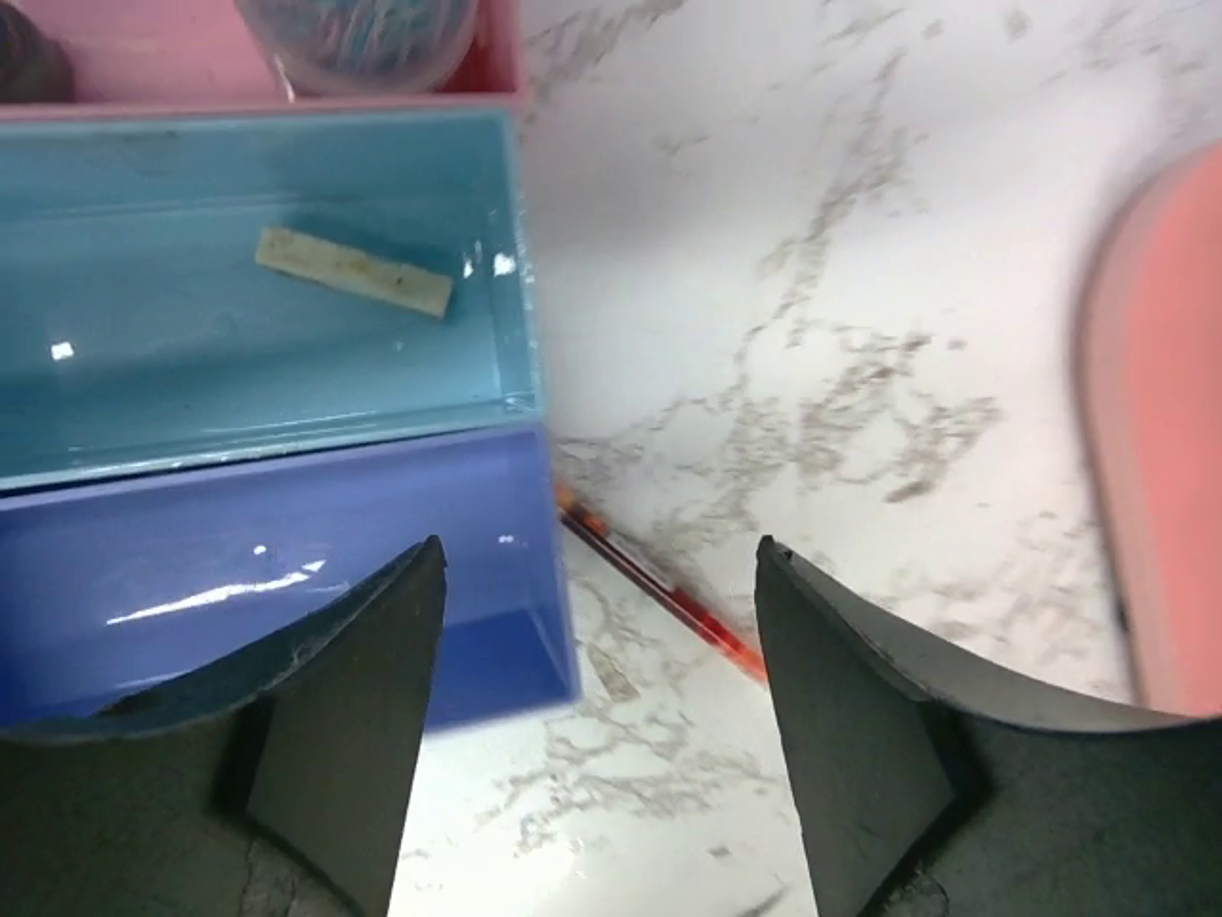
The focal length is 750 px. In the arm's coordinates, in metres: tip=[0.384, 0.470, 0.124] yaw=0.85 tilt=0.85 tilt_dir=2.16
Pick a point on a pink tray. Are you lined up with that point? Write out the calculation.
Pink tray: at (163, 58)
Where the gripper would land if lowered vertically: (512, 504)
Offset right in the picture ≈ -0.102 m
Offset up in the picture ≈ 0.137 m
Picture right, in the arm's axes = (cos(yaw), sin(yaw)) = (cos(0.85), sin(0.85)) = (0.660, 0.751)
Picture up, in the arm's axes = (-sin(yaw), cos(yaw)) = (-0.751, 0.660)
Move = offset right * picture right + offset up * picture up = -0.102 * (0.660, 0.751) + 0.137 * (-0.751, 0.660) = (-0.170, 0.014) m
New position = tip + move = (0.384, 0.470) + (-0.170, 0.014) = (0.214, 0.484) m
Distance to move = sqrt((-0.170)^2 + 0.014^2) = 0.171 m
Lined up (within 0.02 m)? 0.171 >= 0.02, so no
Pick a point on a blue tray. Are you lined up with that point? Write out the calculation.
Blue tray: at (155, 352)
Where the gripper would land if lowered vertically: (512, 504)
Offset right in the picture ≈ -0.107 m
Offset up in the picture ≈ 0.051 m
Picture right, in the arm's axes = (cos(yaw), sin(yaw)) = (cos(0.85), sin(0.85)) = (0.660, 0.751)
Picture up, in the arm's axes = (-sin(yaw), cos(yaw)) = (-0.751, 0.660)
Move = offset right * picture right + offset up * picture up = -0.107 * (0.660, 0.751) + 0.051 * (-0.751, 0.660) = (-0.109, -0.047) m
New position = tip + move = (0.384, 0.470) + (-0.109, -0.047) = (0.275, 0.423) m
Distance to move = sqrt((-0.109)^2 + (-0.047)^2) = 0.119 m
Lined up (within 0.02 m)? 0.119 >= 0.02, so no
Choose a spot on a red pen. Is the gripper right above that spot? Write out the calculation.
Red pen: at (583, 524)
Where the gripper would land if lowered vertically: (512, 504)
Offset right in the picture ≈ 0.024 m
Offset up in the picture ≈ -0.008 m
Picture right, in the arm's axes = (cos(yaw), sin(yaw)) = (cos(0.85), sin(0.85)) = (0.660, 0.751)
Picture up, in the arm's axes = (-sin(yaw), cos(yaw)) = (-0.751, 0.660)
Move = offset right * picture right + offset up * picture up = 0.024 * (0.660, 0.751) + (-0.008) * (-0.751, 0.660) = (0.022, 0.013) m
New position = tip + move = (0.384, 0.470) + (0.022, 0.013) = (0.406, 0.483) m
Distance to move = sqrt(0.022^2 + 0.013^2) = 0.026 m
Lined up (within 0.02 m)? 0.026 >= 0.02, so no
